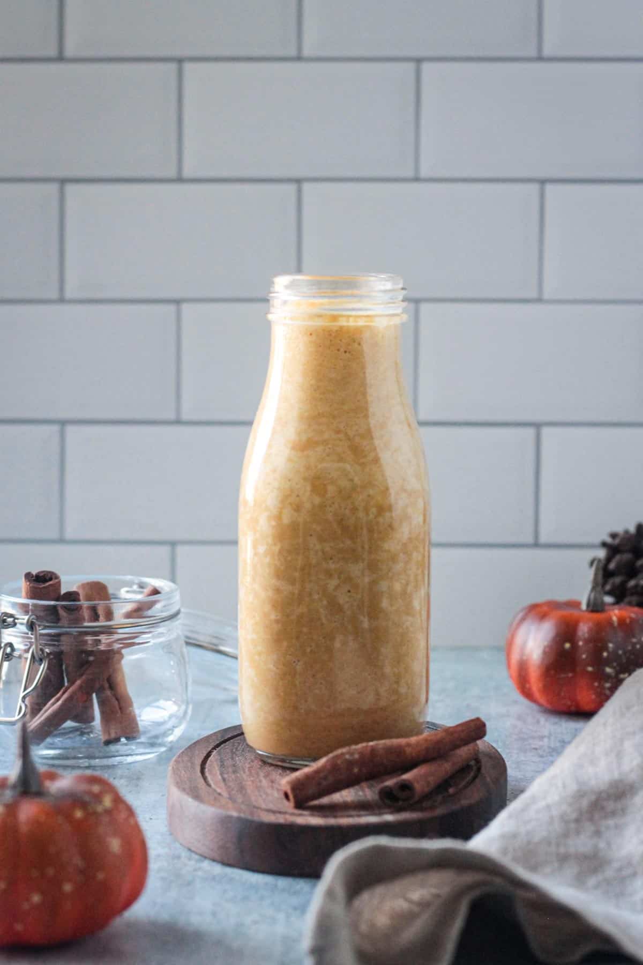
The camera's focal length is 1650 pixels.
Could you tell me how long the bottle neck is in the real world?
4.8 cm.
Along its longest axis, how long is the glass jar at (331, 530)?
17.3 cm.
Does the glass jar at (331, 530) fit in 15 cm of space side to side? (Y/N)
Y.
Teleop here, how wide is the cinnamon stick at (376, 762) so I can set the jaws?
1.2 cm.
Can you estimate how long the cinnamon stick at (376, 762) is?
7.4 cm.
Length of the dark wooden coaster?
11.5 cm.
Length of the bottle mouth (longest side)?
4.9 cm.
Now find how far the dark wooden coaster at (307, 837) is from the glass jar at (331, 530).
10.9 cm.
